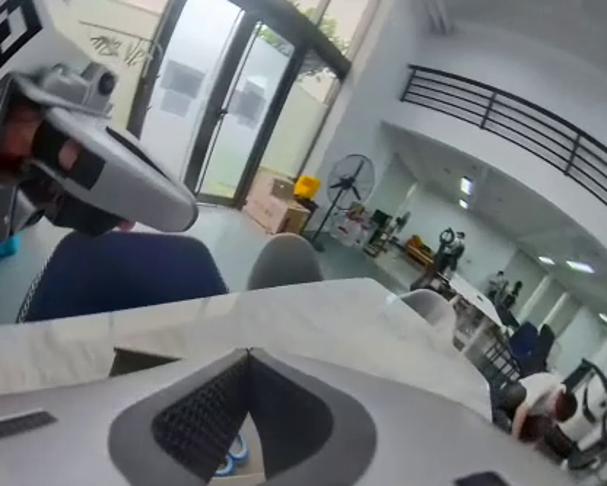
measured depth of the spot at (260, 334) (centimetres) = 39
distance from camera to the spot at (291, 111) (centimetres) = 272
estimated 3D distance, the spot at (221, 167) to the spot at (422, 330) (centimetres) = 259
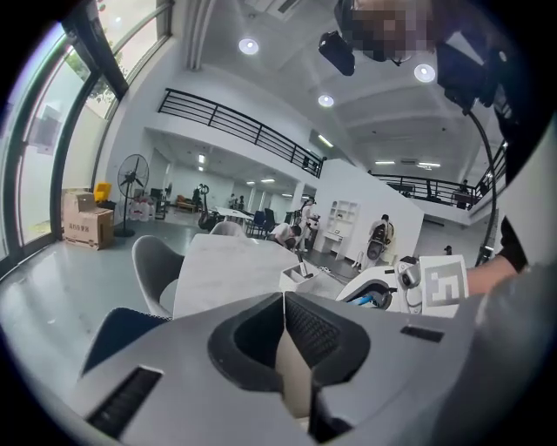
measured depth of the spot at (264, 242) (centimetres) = 101
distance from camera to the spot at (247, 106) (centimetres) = 313
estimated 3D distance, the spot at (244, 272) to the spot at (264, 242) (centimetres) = 50
